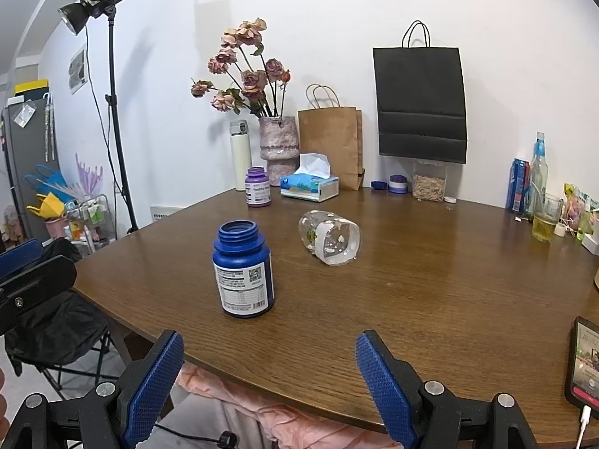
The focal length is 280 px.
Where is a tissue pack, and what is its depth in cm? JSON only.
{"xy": [308, 187], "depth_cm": 70.4}
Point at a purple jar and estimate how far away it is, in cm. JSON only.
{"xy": [257, 193], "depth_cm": 68.5}
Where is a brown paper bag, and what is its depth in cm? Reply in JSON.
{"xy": [330, 132], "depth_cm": 79.3}
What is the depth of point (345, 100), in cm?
77.0
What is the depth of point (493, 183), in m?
0.633
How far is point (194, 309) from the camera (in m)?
0.329
